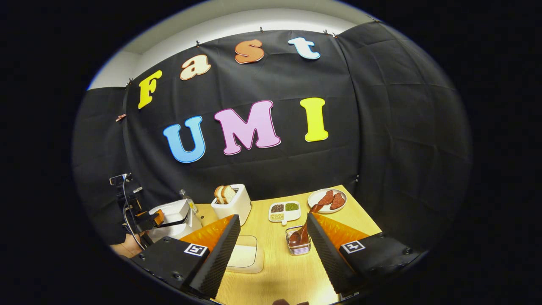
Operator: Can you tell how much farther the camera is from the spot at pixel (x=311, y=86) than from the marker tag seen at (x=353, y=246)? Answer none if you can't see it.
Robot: 68.2 cm.
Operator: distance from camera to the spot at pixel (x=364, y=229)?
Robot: 35.9 cm.
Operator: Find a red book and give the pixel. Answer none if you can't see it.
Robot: none
